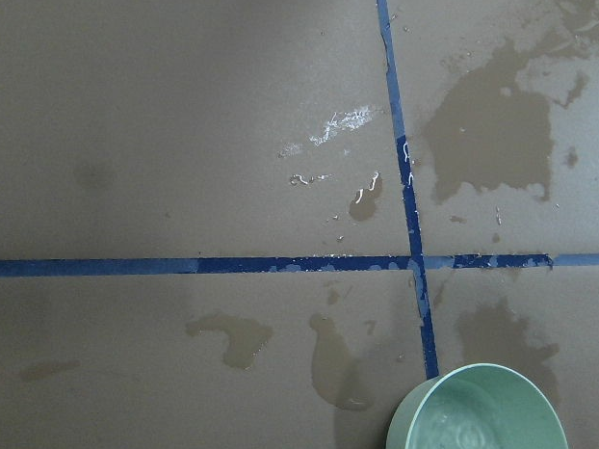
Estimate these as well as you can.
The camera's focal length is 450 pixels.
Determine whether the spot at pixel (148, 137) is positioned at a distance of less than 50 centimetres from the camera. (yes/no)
Yes.
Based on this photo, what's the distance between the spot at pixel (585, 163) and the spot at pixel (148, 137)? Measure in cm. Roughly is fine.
38 centimetres.
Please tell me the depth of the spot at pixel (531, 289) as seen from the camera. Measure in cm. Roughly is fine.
36 centimetres.
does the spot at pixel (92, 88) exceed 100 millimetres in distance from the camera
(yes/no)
Yes.
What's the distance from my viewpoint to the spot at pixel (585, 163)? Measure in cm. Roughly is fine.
41 centimetres.
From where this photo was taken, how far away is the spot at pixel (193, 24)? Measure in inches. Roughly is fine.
13 inches.
